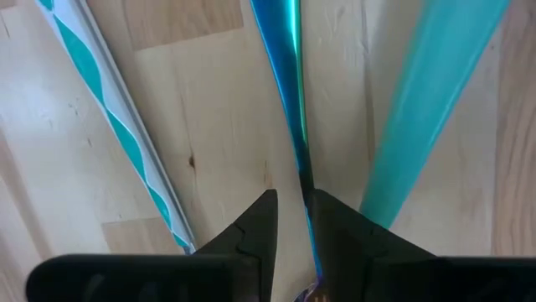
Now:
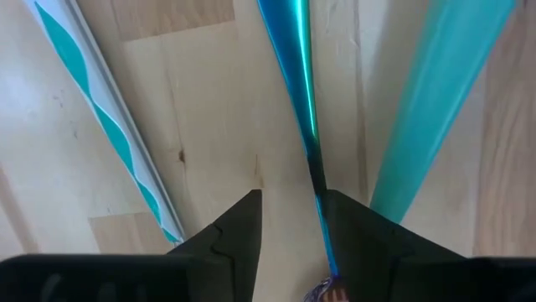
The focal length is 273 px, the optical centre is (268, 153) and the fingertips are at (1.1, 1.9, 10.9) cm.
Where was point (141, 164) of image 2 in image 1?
[153, 169]
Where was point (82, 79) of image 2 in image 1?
[96, 87]
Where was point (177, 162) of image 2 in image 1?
[187, 167]
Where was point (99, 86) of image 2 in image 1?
[112, 94]
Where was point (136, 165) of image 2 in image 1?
[148, 171]
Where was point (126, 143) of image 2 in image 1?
[137, 148]
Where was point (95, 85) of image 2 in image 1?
[109, 93]
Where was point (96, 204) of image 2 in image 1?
[108, 209]
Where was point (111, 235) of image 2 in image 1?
[123, 240]
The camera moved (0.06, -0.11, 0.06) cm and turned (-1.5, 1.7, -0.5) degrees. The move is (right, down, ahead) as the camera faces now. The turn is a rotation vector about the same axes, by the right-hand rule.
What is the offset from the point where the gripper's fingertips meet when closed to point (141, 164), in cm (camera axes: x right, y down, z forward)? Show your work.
Same point in image 1: (153, 169)
Lens distortion: small
With the camera's turn undone = (153, 169) rotated by (1.5, -1.7, 0.5) degrees = (143, 161)
Disparity in y = 161 - 164 = -3 px, too small to triangulate
Depth by eye ≈ 11.4 cm
Right of the camera = (x - centre x) × depth / focal length = (141 - 268) × 11.4 / 273 = -5.3 cm
Down from the camera = (y - centre y) × depth / focal length = (164 - 153) × 11.4 / 273 = 0.5 cm
Offset = (right, down, depth) - fingertips = (-5.3, 0.5, 11.4) - (1.1, 1.9, 10.9) = (-6.4, -1.4, 0.5) cm
Between the fingers? no
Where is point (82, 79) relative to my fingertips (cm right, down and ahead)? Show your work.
Same point in image 1: (96, 87)
Lens distortion: small
With the camera's turn undone = (96, 87) rotated by (1.5, -1.7, 0.5) degrees = (84, 76)
Disparity in y = 76 - 79 = -3 px, too small to triangulate
Depth by eye ≈ 10.3 cm
Right of the camera = (x - centre x) × depth / focal length = (82 - 268) × 10.3 / 273 = -7.0 cm
Down from the camera = (y - centre y) × depth / focal length = (79 - 153) × 10.3 / 273 = -2.8 cm
Offset = (right, down, depth) - fingertips = (-7.0, -2.8, 10.3) - (1.1, 1.9, 10.9) = (-8.1, -4.7, -0.6) cm
Between the fingers? no
